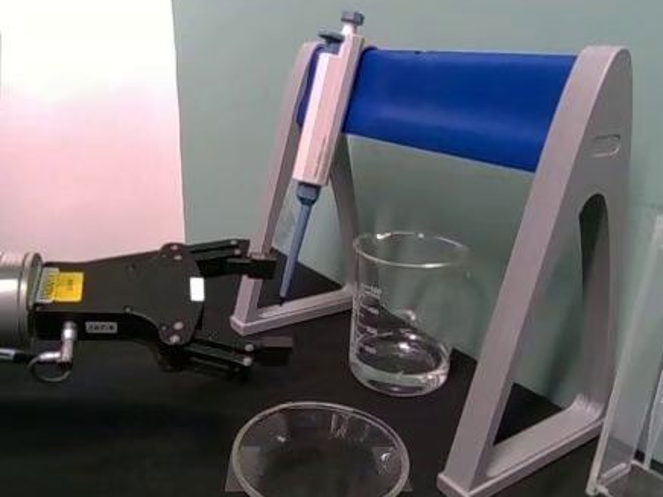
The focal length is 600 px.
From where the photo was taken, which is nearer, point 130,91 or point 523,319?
point 523,319

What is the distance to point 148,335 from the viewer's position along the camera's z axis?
344 mm

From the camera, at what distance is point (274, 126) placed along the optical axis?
0.81m

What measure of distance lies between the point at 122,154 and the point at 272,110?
37.5cm

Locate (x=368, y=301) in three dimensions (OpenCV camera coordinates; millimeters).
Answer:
(29, 43, 482)

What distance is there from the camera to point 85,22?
945 millimetres

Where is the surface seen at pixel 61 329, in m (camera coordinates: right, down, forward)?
(-0.156, 0.046, 0.333)

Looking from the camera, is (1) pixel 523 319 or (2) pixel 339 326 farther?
(2) pixel 339 326

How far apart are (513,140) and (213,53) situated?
0.66 meters

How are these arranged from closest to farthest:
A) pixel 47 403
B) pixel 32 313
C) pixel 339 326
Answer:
pixel 32 313, pixel 47 403, pixel 339 326

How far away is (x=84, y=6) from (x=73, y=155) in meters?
0.24

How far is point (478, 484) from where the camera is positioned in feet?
1.25

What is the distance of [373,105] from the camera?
479 millimetres

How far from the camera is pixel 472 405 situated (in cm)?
37.8

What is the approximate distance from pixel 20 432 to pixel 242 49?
604 millimetres

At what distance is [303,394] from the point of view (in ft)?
1.61

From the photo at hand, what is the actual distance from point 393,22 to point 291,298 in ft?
1.01

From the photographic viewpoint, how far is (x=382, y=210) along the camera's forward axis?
0.66 metres

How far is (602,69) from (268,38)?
0.54m

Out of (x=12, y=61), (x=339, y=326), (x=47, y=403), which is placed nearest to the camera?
(x=47, y=403)

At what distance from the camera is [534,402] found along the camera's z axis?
1.660 feet

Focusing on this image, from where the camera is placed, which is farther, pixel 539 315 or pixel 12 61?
pixel 12 61

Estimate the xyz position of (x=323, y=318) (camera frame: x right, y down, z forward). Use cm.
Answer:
(-1.0, 7.5, 64.1)
